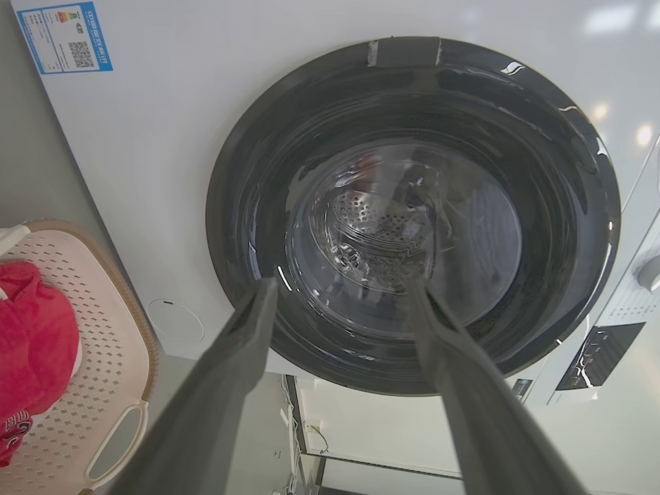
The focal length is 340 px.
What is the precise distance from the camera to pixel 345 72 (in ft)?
0.97

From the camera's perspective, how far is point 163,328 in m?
0.58

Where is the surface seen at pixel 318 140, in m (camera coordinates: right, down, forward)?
(-0.013, -0.113, 0.349)

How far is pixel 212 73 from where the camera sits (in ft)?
1.12

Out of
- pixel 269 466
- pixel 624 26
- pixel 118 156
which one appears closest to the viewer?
pixel 624 26

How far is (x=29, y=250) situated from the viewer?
0.34 metres

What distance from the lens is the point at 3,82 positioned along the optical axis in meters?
0.36

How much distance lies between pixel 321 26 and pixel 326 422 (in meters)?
1.38

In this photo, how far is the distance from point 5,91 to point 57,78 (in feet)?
0.19

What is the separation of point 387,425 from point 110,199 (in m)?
1.24

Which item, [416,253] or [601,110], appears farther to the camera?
[416,253]

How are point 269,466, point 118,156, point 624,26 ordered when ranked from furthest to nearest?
point 269,466 > point 118,156 > point 624,26

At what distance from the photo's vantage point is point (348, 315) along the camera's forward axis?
50.1 centimetres

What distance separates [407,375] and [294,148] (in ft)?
1.20

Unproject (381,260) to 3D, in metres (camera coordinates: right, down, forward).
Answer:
(0.072, 0.018, 0.464)

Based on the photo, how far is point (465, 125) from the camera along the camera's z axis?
313mm

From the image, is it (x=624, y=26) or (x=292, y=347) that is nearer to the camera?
(x=624, y=26)

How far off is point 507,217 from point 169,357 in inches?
23.88

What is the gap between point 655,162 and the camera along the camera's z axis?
12.58 inches

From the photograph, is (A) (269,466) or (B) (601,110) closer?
(B) (601,110)

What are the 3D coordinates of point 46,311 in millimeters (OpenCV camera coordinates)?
(-304, 69, 361)

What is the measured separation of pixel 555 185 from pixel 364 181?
202mm

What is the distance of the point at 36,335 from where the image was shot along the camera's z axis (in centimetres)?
35.2
